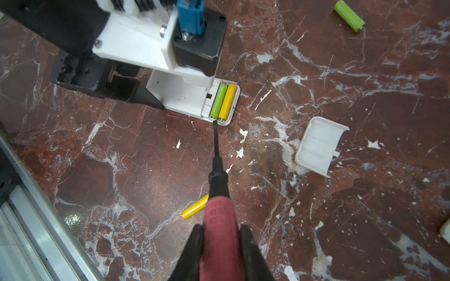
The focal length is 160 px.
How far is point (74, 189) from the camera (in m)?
0.232
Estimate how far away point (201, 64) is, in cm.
11.1
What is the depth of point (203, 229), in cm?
8.6
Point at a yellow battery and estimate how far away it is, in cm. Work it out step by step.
Pixel: (227, 103)
Edge pixels: (221, 121), (233, 84)
Span in pixels = √((233 − 221)² + (121 − 84)²) = 39 px
True span ≈ 4.6 cm
Depth = focal length × true span / span in pixels = 160 × 4.6 / 39 = 18.9 cm
